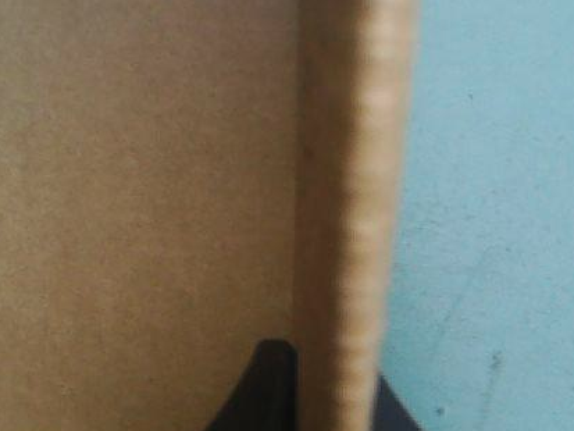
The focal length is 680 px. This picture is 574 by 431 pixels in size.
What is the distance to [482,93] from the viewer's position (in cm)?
38.8

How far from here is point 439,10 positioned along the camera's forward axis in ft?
1.318

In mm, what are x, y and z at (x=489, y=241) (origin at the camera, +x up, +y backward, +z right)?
(-14, -369, 110)

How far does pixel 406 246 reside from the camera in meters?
0.373

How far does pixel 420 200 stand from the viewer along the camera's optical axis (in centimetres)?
37.8

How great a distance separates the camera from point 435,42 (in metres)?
0.398

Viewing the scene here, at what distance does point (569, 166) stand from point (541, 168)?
15 mm

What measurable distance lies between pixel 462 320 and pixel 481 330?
1.1cm

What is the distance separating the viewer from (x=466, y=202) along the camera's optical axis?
1.231 ft

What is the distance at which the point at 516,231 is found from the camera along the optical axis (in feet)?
1.211

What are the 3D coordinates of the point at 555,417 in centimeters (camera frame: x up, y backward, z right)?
(-10.2, -34.6, 13.5)

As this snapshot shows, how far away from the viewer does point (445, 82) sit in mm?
392

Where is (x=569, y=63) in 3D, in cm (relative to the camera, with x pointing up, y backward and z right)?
(8.6, -38.7, 16.0)

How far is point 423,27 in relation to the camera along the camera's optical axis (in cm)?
40.0

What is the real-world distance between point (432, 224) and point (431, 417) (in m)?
0.101

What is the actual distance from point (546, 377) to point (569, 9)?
209mm

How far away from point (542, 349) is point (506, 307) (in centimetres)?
2.7

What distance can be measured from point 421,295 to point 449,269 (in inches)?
0.82
